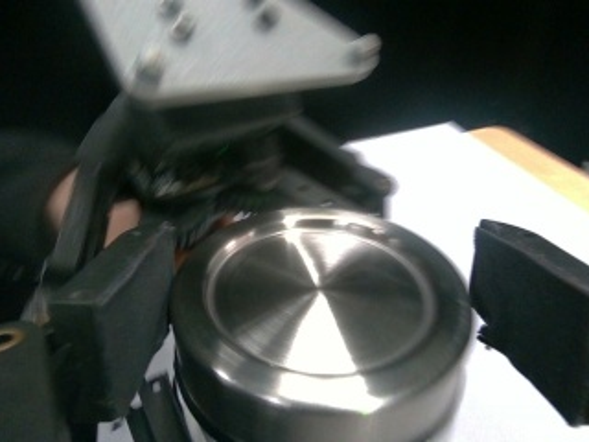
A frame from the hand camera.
Guess how far the spot at pixel (201, 275) is from the lens. No need to be exact. Answer in a sentence.
The camera is 8 centimeters from the spot at pixel (201, 275).
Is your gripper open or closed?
It's open, with its two dark fingers spread apart.
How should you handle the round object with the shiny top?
Grip it firmly by opposite sides, since its smooth, polished surface could slip.
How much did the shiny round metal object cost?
I can't tell from a photo.
